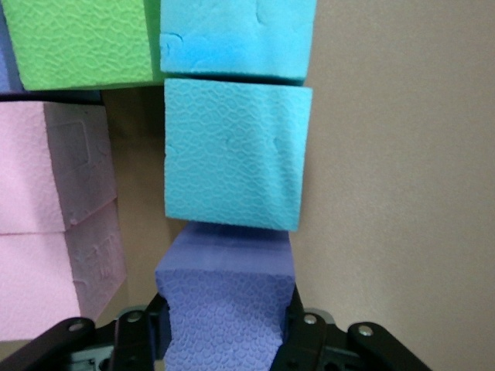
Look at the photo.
Estimate how far from the lens the green block at pixel (74, 44) is. Give it in mm. A rough figure will do.
In camera coordinates, the green block at pixel (74, 44) has a depth of 119 millimeters.

What does the blue block at pixel (236, 135) measure across in mm? A rough figure will do.
For the blue block at pixel (236, 135), the width is 57 millimeters.

